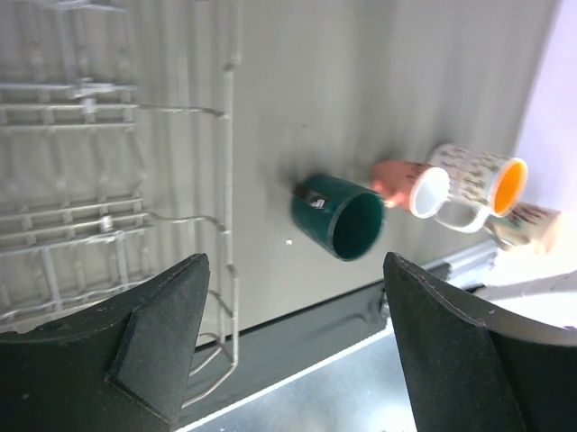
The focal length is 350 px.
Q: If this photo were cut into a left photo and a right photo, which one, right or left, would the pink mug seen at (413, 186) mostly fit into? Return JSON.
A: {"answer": "right"}
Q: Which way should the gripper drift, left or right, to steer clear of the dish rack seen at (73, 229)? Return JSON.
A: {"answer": "right"}
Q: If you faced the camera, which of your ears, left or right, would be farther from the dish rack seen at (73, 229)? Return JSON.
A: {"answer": "left"}
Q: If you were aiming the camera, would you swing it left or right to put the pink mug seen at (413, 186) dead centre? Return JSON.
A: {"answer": "right"}
